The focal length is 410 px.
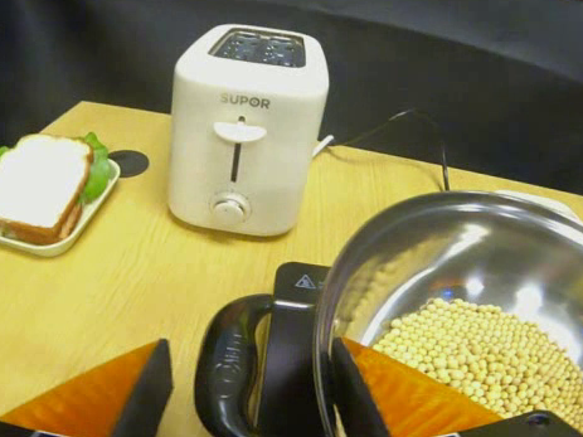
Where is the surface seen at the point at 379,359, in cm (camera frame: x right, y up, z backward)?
(3.2, -5.7, -13.4)

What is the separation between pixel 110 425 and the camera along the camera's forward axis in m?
0.09

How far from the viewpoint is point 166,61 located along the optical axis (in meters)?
0.55

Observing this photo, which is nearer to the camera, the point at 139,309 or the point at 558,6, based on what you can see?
the point at 139,309

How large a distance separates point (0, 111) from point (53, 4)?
0.866ft

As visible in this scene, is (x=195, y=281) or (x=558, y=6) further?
(x=558, y=6)

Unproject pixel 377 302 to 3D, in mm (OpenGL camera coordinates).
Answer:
(49, -55, -223)

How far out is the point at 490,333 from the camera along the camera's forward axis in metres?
0.23

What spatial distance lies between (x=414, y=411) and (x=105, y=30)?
0.65 m

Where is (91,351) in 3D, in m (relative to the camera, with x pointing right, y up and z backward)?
(-0.158, -0.127, -0.282)

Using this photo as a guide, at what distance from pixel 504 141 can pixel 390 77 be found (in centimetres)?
27.0

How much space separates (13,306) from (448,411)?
35.2cm

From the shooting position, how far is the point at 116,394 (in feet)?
0.35

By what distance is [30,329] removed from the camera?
0.925 ft

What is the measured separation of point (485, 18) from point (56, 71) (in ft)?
2.36

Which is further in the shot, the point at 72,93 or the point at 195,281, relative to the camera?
the point at 72,93

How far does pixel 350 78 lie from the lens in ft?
1.95

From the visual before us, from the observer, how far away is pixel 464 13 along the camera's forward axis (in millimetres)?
509

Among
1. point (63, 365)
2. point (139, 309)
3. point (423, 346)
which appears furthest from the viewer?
point (139, 309)

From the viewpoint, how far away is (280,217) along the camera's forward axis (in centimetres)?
39.2

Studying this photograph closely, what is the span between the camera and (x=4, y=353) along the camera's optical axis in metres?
0.26

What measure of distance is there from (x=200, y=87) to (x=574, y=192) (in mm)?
787

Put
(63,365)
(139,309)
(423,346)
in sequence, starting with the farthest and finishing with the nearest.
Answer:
1. (139,309)
2. (63,365)
3. (423,346)
